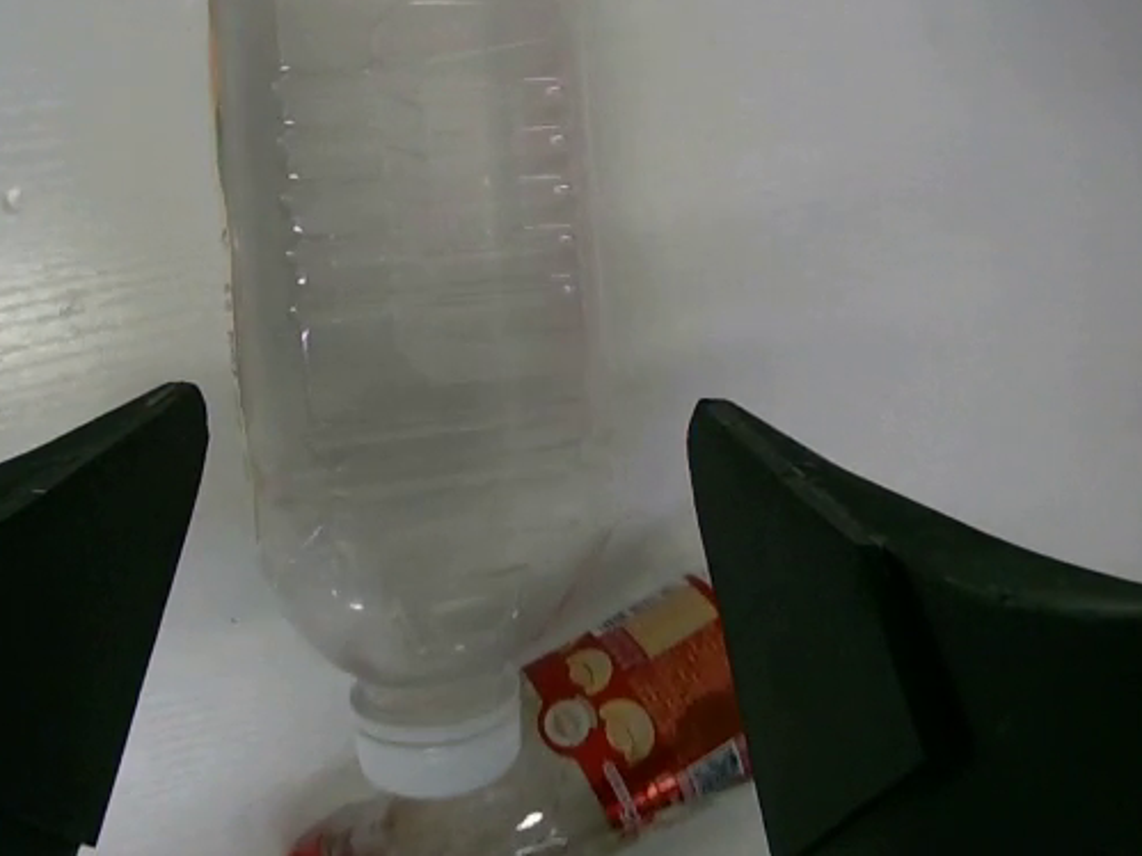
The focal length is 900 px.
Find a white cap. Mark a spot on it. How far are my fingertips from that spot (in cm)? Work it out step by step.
Where the fingertips would meet: at (441, 415), depth: about 14.9 cm
White cap: at (415, 763), depth: about 19.6 cm
Ahead = object depth - fingertip depth = 19.6 - 14.9 = 4.7 cm
Right of the fingertips: about -0.8 cm
Down from the fingertips: about 8.2 cm
Distance = sqrt(ahead^2 + right^2 + down^2) = sqrt(4.7^2 + (-0.8)^2 + 8.2^2) = 9.5 cm
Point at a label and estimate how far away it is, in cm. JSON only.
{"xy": [639, 701], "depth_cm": 22.3}
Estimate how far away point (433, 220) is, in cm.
18.3
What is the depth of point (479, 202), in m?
0.187
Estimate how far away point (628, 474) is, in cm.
27.3
